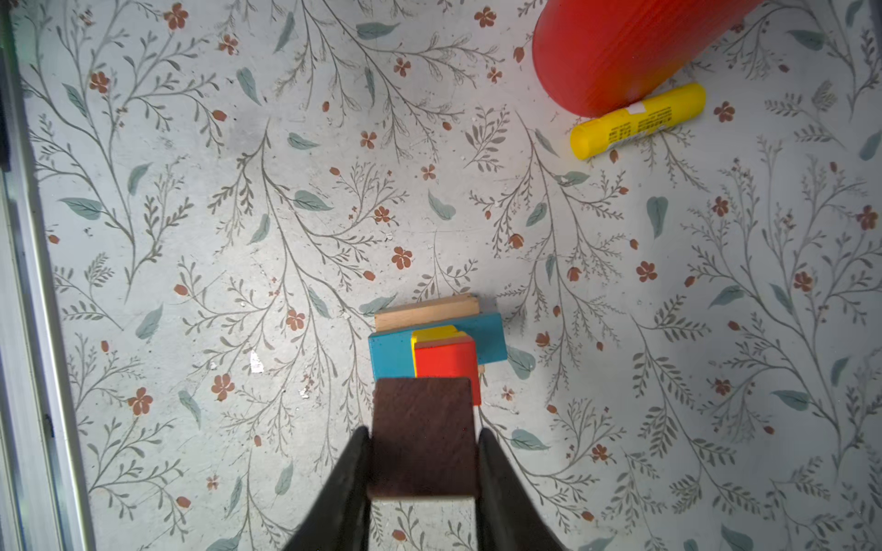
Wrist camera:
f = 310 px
From which side of the photo should a sideways-moving cover start so that the dark brown block at (424, 456) stays visible longer than the yellow tube, left or right?
right

As a diptych made by cutting this image in two, which panel omits the yellow tube, right or left?
left

Which of the yellow tube or the dark brown block at (424, 456) survives longer if the picture is cropped upward from its bottom?
the yellow tube

If the camera were focused on the yellow tube, would switching to the dark brown block at (424, 456) mean focusing nearer?
yes

